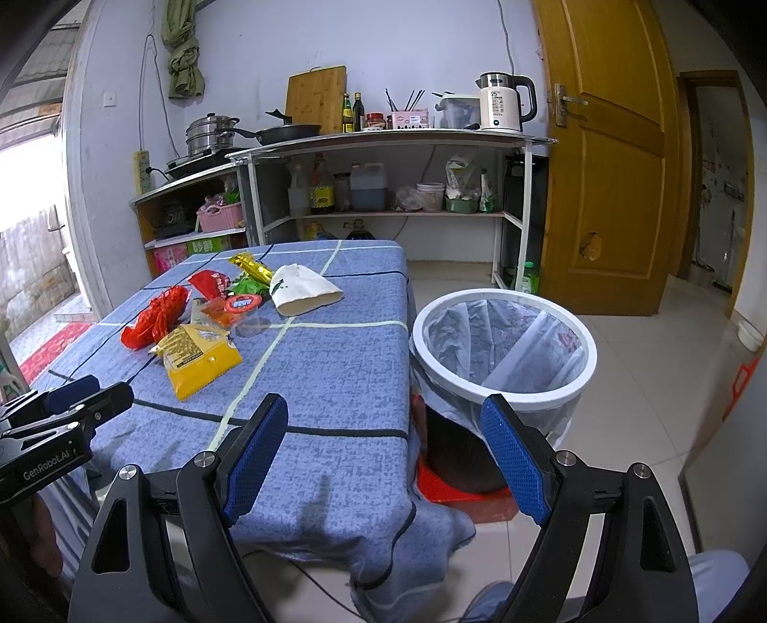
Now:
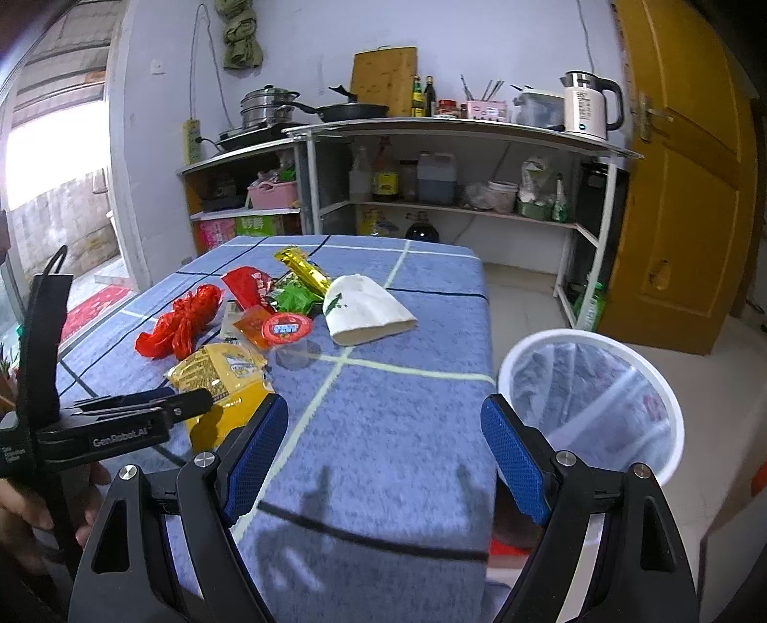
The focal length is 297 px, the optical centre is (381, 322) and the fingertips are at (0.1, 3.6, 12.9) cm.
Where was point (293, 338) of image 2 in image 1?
[247, 308]
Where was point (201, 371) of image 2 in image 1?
[180, 340]
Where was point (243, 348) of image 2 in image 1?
[210, 327]
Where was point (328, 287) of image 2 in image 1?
[272, 276]
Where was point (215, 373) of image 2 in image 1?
[191, 340]
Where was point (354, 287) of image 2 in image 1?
[292, 273]
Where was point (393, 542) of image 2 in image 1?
[329, 429]
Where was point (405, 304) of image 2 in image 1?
[335, 283]
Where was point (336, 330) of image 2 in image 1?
[279, 303]
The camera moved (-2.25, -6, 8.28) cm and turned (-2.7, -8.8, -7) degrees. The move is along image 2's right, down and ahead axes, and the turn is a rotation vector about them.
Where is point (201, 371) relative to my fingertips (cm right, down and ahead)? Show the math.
In image 1: (180, 340)
Lens distortion: too large to triangulate
Depth ≈ 21.7 cm
Right of the camera ≈ -15.4 cm
Down from the camera ≈ 4.1 cm
Offset = (right, down, depth) − fingertips = (-15.4, 4.1, 21.7) − (0.1, 3.6, 12.9) = (-15.5, 0.5, 8.8) cm
Between the fingers? no
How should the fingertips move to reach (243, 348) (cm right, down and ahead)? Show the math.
In image 1: (210, 327)
Lens distortion: too large to triangulate
Depth ≈ 26.8 cm
Right of the camera ≈ -13.6 cm
Down from the camera ≈ 2.5 cm
Offset = (right, down, depth) − fingertips = (-13.6, 2.5, 26.8) − (0.1, 3.6, 12.9) = (-13.7, -1.1, 13.9) cm
Between the fingers? no
